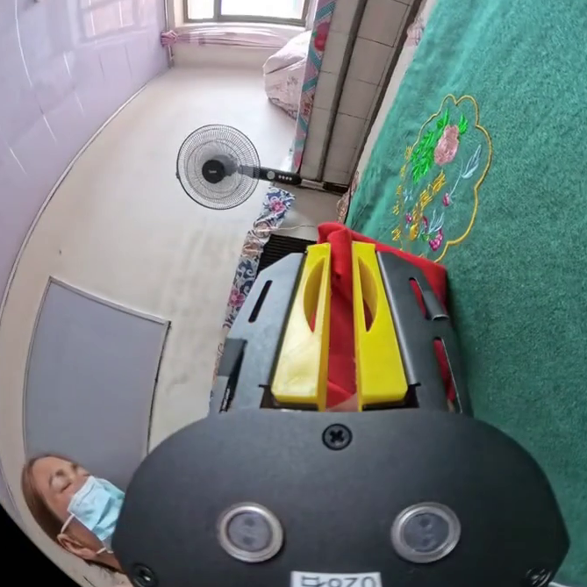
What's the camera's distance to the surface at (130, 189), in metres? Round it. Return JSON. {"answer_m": 1.98}
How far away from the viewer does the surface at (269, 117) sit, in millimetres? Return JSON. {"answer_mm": 2311}
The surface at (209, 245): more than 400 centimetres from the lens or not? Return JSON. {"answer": false}
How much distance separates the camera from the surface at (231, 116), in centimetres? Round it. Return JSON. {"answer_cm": 229}
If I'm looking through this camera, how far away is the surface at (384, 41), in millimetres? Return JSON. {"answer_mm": 761}
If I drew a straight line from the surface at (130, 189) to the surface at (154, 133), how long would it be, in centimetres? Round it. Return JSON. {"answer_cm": 78}
